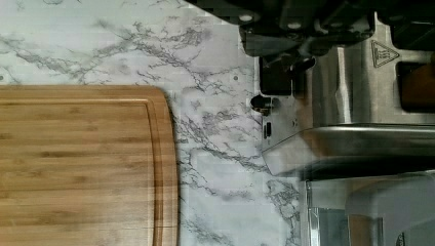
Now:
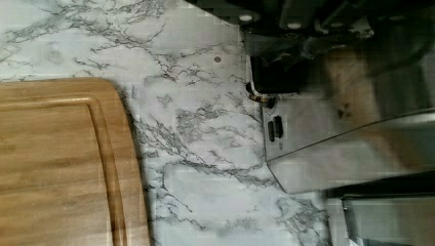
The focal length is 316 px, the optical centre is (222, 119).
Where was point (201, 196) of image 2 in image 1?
[214, 172]
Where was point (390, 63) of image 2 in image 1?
[317, 98]
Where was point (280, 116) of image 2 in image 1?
[270, 122]
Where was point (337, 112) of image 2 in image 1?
[292, 122]
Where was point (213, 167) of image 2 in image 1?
[225, 154]
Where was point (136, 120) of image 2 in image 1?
[175, 116]
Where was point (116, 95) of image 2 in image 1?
[164, 99]
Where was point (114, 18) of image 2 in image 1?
[165, 45]
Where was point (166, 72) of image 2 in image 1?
[198, 85]
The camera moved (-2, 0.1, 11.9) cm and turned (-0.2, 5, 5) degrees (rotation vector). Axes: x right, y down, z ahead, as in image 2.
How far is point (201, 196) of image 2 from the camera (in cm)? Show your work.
Same point in image 1: (214, 172)
Lens distortion: small
Corrected for the turn = (214, 172) rotated by (0.2, -5, -5) degrees = (191, 173)
Parallax in y = 173 − 196 = -23 px
Pixels from centre = 173 − 119 = 54 px
Depth = (focal length × move down − pixels from centre × move ahead) / parallax = (316 × 0.1 − 54 × 11.9) / (-23) = (31.6 − 642.6) / (-23) = -611 / (-23) = 26.6 cm
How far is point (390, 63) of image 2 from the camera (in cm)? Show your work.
Same point in image 1: (317, 98)
Lens distortion: small
Corrected for the turn = (317, 98) rotated by (0.2, -5, -5) degrees = (286, 91)
Parallax in x = 286 − 390 = -104 px
Pixels from centre = 286 − 222 = 64 px
Depth = (focal length × move right − pixels from centre × move ahead) / parallax = (316 × (-2) − 64 × 11.9) / (-104) = (-632 − 761.6) / (-104) = -1393.6 / (-104) = 13.4 cm
